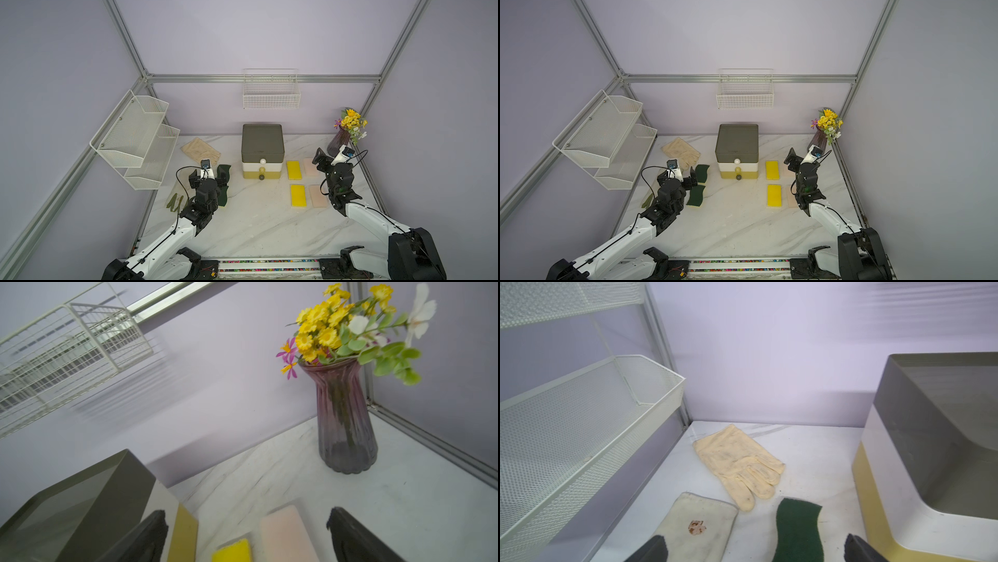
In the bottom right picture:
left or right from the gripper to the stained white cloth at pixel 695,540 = Left
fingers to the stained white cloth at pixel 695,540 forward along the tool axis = 14.1 centimeters
